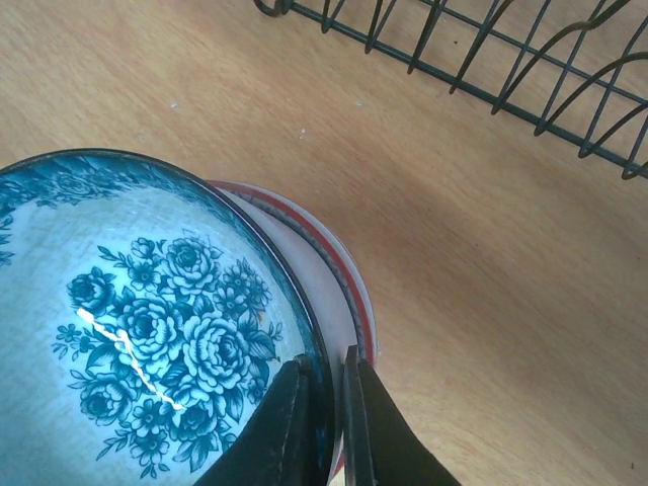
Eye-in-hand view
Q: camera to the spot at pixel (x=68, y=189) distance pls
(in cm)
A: about 11.6 cm
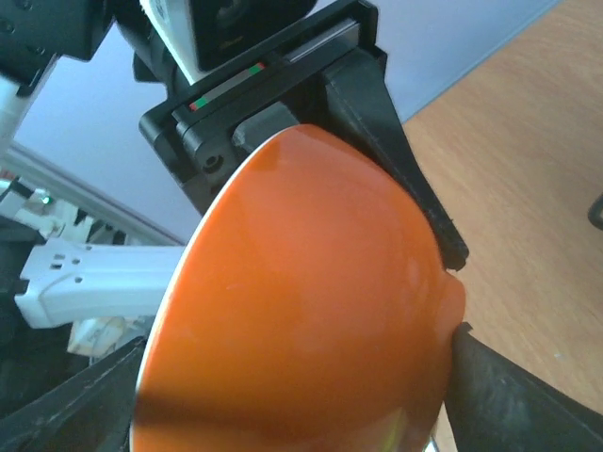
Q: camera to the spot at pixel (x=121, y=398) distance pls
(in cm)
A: about 7.4 cm
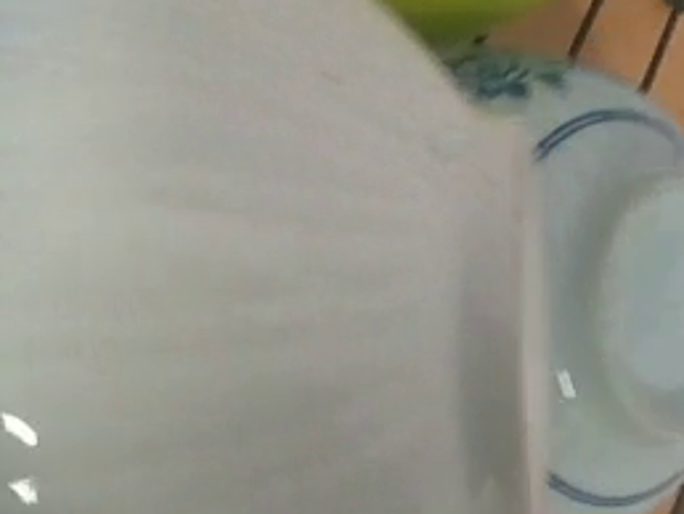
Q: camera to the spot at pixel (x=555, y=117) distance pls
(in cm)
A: about 19.9 cm
